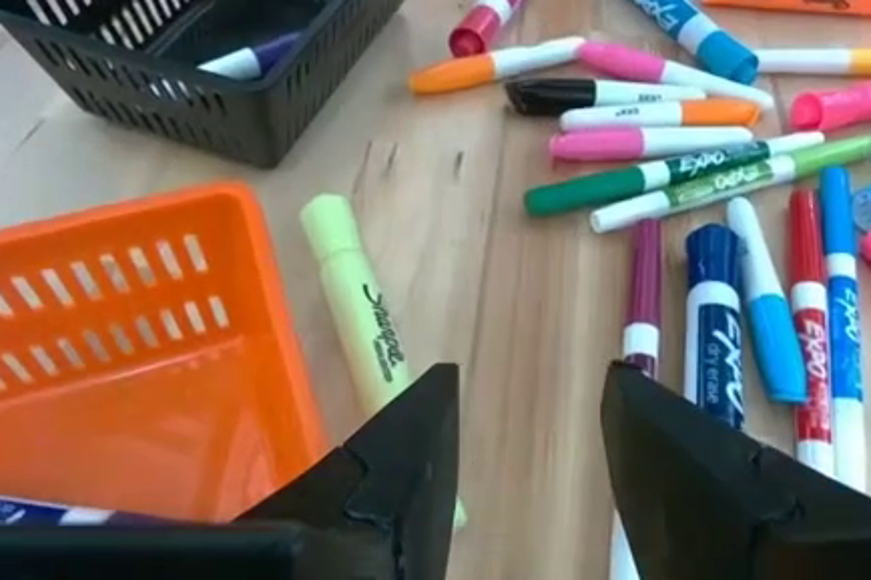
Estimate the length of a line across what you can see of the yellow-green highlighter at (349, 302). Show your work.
True span ≈ 1.7 cm
Endpoints: (330, 309), (380, 293)
Span in the image = √((380 − 330)² + (309 − 293)²) = 52 px
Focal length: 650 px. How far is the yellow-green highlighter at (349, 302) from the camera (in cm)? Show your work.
Depth = focal length × true span ÷ span in the image = 650 × 1.7 ÷ 52 = 21.2 cm
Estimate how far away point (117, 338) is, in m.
0.188
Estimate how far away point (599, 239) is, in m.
0.242
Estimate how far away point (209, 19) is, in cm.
29.8
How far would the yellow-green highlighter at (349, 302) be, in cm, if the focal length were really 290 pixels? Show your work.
Depth = focal length × true span ÷ span in the image = 290 × 1.7 ÷ 52 = 9.5 cm
